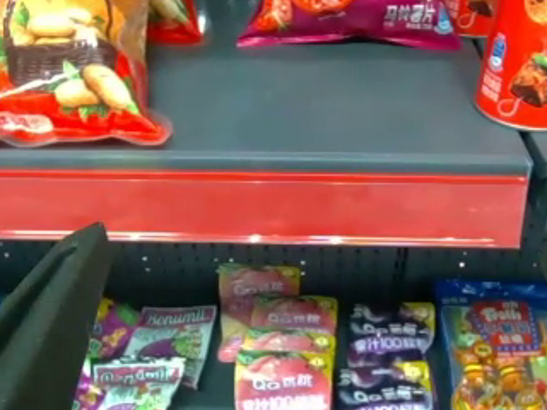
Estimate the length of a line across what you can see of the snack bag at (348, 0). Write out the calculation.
True size ≈ 13.0 cm
Endpoints: (262, 0), (440, 1)
Size in the image = √((440 − 262)² + (1 − 0)²) = 178 px
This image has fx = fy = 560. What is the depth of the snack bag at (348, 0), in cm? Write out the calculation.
Distance from the camera = focal length × true size ÷ size in the image = 560 × 13.0 ÷ 178 = 40.9 cm
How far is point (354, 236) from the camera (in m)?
0.311
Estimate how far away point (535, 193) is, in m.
0.311
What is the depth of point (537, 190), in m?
0.310
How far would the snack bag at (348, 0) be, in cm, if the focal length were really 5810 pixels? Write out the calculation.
Distance from the camera = focal length × true size ÷ size in the image = 5810 × 13.0 ÷ 178 = 424.3 cm
